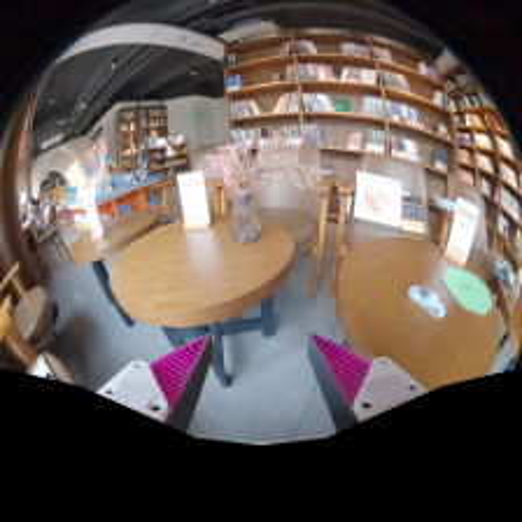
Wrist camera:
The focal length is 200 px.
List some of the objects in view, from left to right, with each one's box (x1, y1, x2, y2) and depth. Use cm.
- wooden bookshelf: [114, 105, 168, 172], 369.2 cm
- wooden bookshelf: [144, 142, 191, 177], 412.9 cm
- white sign stand: [177, 170, 210, 228], 68.3 cm
- pink dried flower bouquet: [203, 135, 322, 193], 49.6 cm
- glass vase: [228, 191, 261, 242], 58.7 cm
- wooden chair: [254, 147, 336, 298], 115.9 cm
- wooden chair: [329, 154, 431, 294], 91.2 cm
- green book: [336, 100, 350, 112], 156.4 cm
- framed picture: [354, 170, 401, 228], 98.6 cm
- dark book: [401, 196, 424, 233], 89.0 cm

